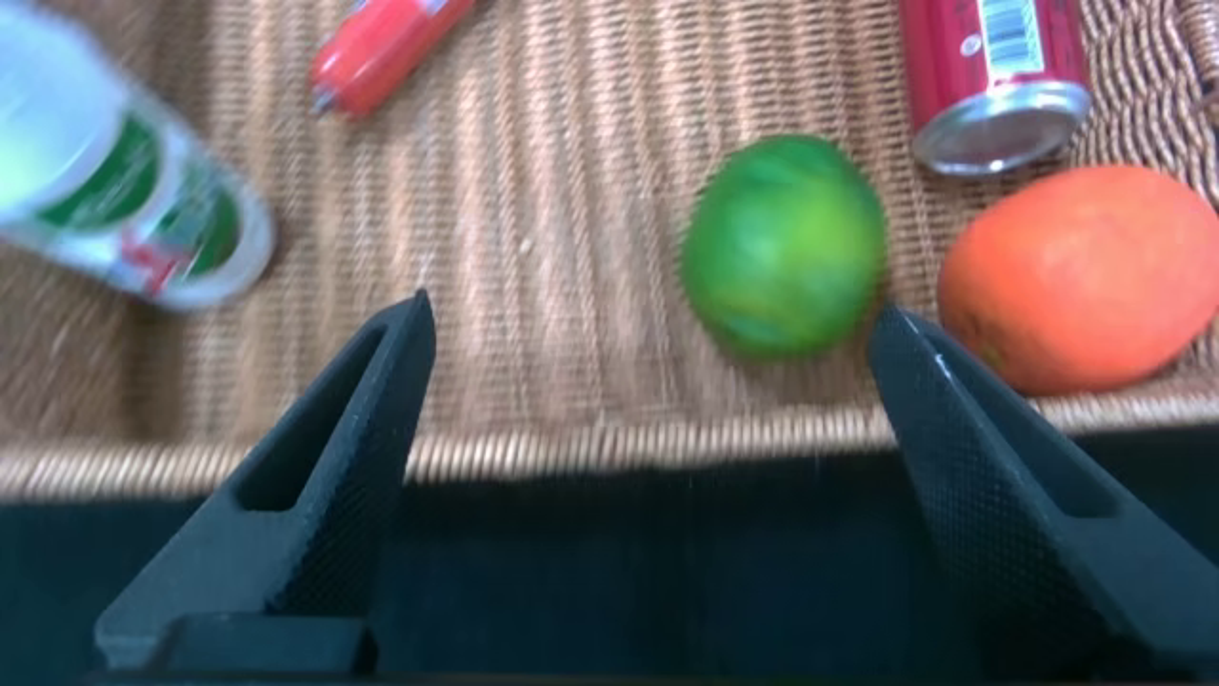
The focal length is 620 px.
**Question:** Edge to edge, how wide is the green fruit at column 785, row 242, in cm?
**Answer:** 6.9 cm.

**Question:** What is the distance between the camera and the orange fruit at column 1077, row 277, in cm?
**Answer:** 18.0 cm.

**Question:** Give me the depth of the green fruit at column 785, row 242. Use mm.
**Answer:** 192 mm.

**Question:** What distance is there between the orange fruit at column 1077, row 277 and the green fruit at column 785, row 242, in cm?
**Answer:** 8.4 cm.

